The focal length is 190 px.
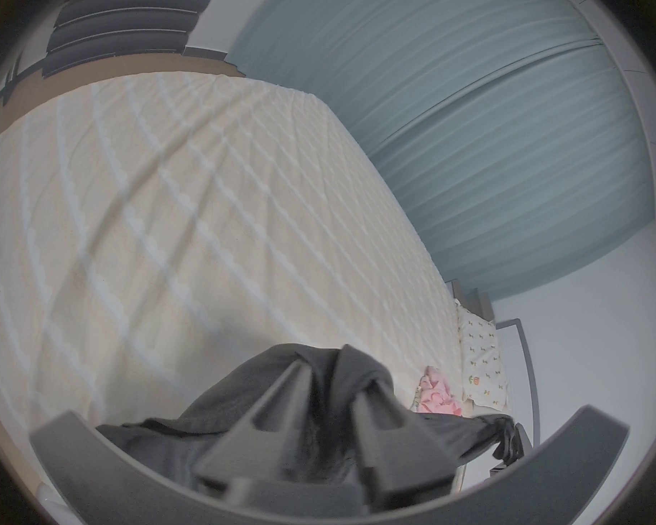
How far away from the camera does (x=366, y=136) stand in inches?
44.57

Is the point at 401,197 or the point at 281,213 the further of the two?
the point at 401,197

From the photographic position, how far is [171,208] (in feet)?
0.665

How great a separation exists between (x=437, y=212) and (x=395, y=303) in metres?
1.028

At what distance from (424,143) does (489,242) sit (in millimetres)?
868

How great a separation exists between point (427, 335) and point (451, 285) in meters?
1.133

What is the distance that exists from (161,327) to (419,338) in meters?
0.682

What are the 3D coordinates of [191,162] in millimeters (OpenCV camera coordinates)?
(-224, -163, 241)

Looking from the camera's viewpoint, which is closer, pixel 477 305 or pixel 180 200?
pixel 180 200

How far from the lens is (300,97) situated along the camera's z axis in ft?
2.200

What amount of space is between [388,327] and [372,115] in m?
1.301

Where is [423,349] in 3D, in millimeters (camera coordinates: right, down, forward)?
(337, 304, 577)

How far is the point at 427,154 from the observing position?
1.044 meters

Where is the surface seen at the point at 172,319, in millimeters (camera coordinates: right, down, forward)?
(-174, 64, 167)

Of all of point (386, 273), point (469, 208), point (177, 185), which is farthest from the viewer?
point (469, 208)

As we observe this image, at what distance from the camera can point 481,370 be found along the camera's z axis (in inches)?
31.57

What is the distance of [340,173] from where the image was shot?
0.602m

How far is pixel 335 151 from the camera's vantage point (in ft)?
2.143

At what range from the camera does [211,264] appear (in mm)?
223

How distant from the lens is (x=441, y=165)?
103.9cm

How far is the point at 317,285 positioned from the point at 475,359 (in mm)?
1177

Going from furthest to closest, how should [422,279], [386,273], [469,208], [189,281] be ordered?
[469,208]
[422,279]
[386,273]
[189,281]

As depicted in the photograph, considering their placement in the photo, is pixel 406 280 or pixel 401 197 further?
pixel 401 197
